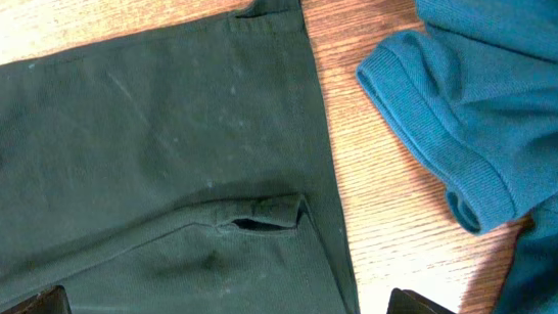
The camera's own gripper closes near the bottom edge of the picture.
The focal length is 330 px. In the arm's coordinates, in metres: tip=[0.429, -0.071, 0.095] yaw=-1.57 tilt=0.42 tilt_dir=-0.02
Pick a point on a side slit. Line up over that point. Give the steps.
Side slit: pixel (264, 216)
Going straight down, the gripper lands at: (235, 238)
Gap right in the image: about 0.016 m
Gap up in the image: about 0.014 m
Image right, in the arm's axes = (cos(yaw), sin(yaw)) = (cos(-1.57), sin(-1.57)) = (0.001, -1.000)
Image up, in the arm's axes = (-sin(yaw), cos(yaw)) = (1.000, 0.001)
Move = gap right * image right + gap up * image up = 0.016 * (0.001, -1.000) + 0.014 * (1.000, 0.001) = (0.014, -0.016) m
Goal = tip + move = (0.429, -0.071) + (0.014, -0.016) = (0.443, -0.087) m
Distance to move = sqrt(0.014^2 + (-0.016)^2) = 0.021 m
Lined up already (within 0.02 m)? 0.021 >= 0.02, so no
